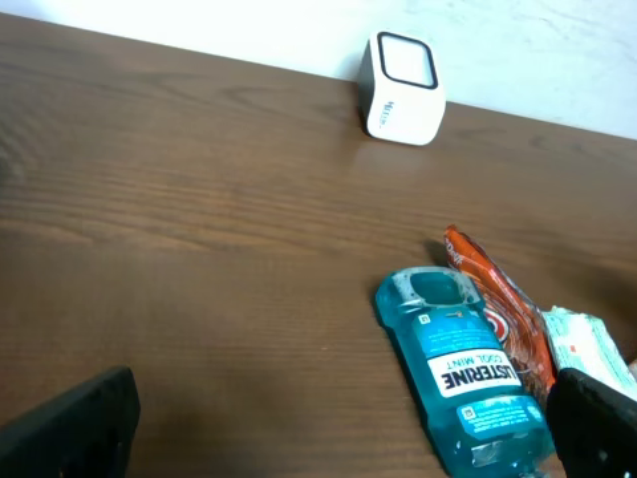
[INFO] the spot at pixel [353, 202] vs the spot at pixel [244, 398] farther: the spot at pixel [353, 202]
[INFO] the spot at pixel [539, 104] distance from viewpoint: 666 mm
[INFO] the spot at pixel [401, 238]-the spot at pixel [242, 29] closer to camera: the spot at pixel [401, 238]
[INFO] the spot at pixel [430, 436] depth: 245 mm
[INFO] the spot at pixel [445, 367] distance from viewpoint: 248 mm
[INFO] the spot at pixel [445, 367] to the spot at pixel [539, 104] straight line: 580 mm
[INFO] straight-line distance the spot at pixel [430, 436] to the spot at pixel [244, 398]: 109 mm
